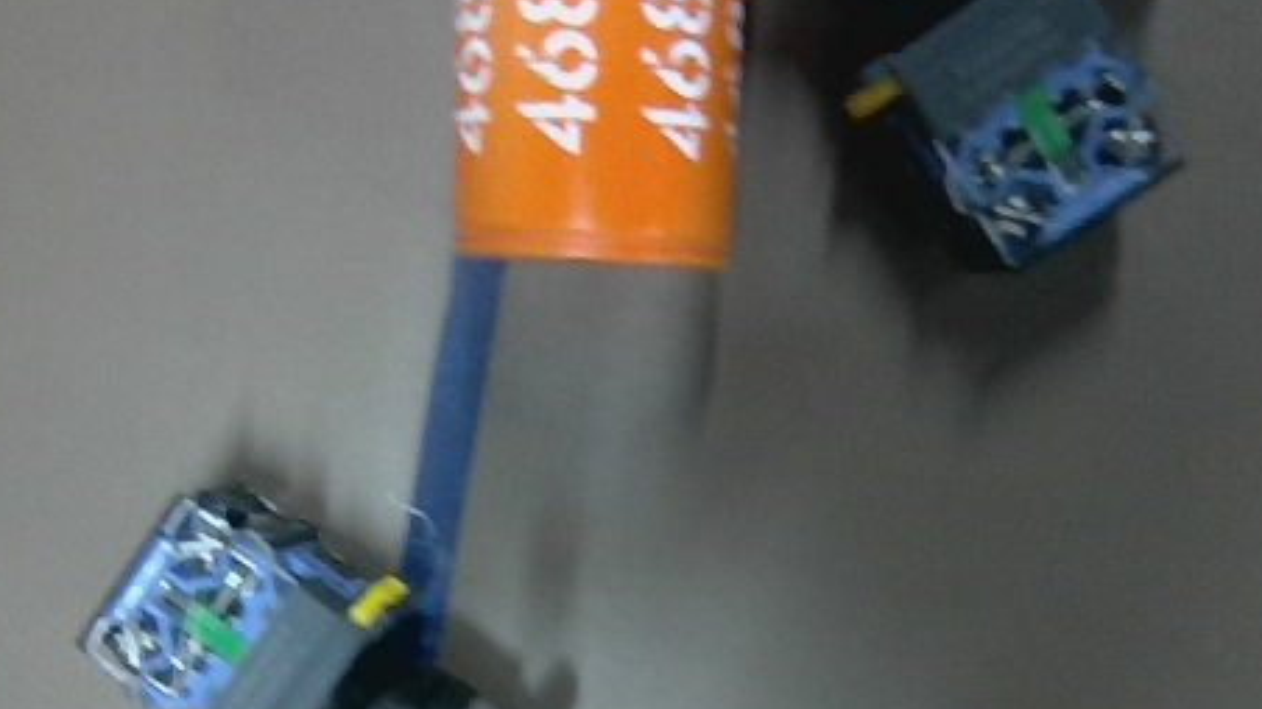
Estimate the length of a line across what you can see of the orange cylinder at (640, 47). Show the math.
Physical span: about 4.5 cm
Opposite edges: (456, 47), (741, 47)
Span in pixels = 741 - 456 = 285 px
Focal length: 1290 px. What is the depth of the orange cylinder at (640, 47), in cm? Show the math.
Distance = focal length * physical span / span in pixels = 1290 * 4.5 / 285 = 20.4 cm
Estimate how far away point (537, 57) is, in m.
0.19
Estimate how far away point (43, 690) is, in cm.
25.4
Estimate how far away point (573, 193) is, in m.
0.19
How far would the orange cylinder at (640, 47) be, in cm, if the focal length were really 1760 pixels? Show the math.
Distance = focal length * physical span / span in pixels = 1760 * 4.5 / 285 = 27.8 cm
